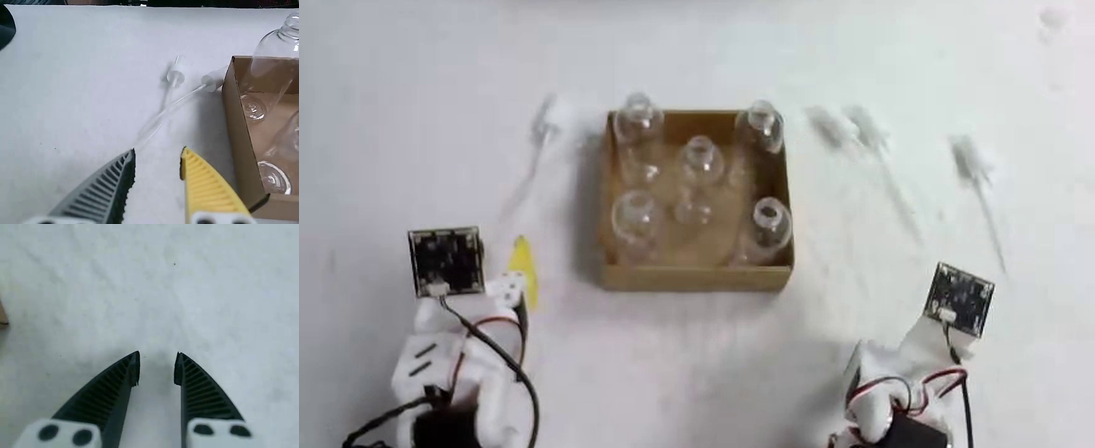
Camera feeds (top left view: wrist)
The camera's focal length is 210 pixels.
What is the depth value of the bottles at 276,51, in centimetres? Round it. It's roughly 16 centimetres from the lens.
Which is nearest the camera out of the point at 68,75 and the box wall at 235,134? The box wall at 235,134, by the look of it.
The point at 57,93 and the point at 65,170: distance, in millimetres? Roughly 92 millimetres in a straight line.
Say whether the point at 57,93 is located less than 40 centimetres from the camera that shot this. yes
